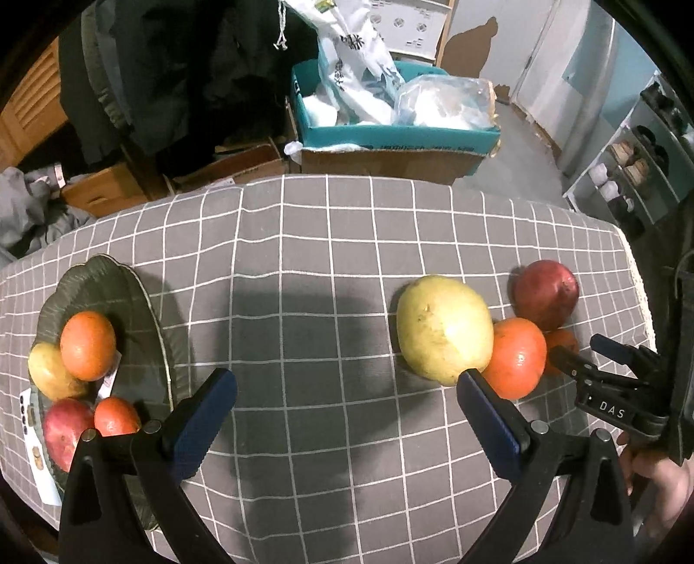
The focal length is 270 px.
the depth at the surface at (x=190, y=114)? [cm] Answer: 34.2
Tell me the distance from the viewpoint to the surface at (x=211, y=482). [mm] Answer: 135
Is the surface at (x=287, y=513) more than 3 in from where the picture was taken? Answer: yes
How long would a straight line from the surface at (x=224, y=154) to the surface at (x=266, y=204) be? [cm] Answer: 56.3
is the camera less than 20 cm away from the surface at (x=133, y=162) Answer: no
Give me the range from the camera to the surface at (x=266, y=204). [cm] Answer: 21.5
